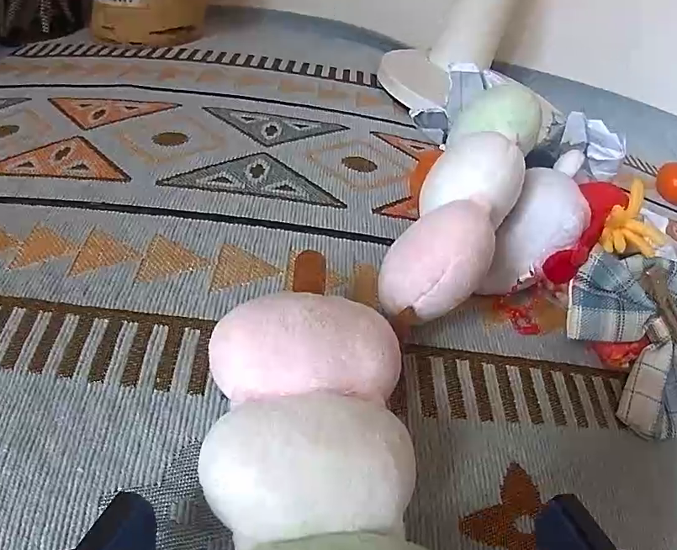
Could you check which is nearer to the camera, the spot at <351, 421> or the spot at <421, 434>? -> The spot at <351, 421>.
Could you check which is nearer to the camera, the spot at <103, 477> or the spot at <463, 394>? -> The spot at <103, 477>.
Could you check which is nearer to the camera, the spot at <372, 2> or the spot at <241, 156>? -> The spot at <241, 156>.
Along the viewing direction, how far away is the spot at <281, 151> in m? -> 0.262 m.
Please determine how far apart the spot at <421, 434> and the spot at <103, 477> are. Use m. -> 0.096 m.
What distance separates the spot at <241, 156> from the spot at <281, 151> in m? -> 0.022 m.
